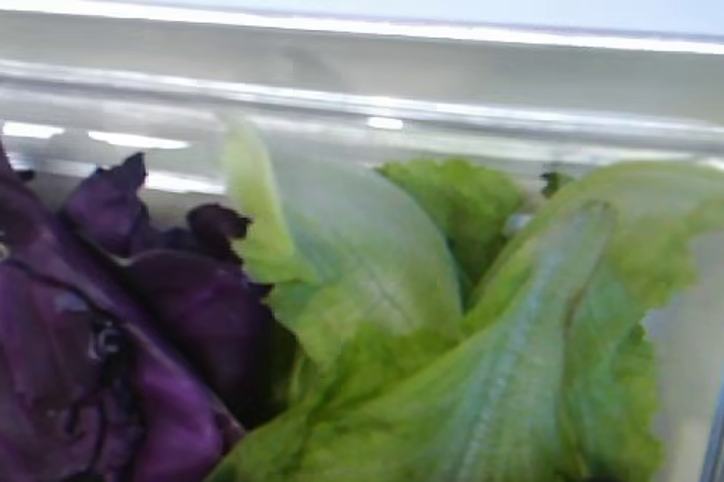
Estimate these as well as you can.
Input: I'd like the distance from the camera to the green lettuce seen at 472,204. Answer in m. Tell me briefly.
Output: About 0.147 metres.
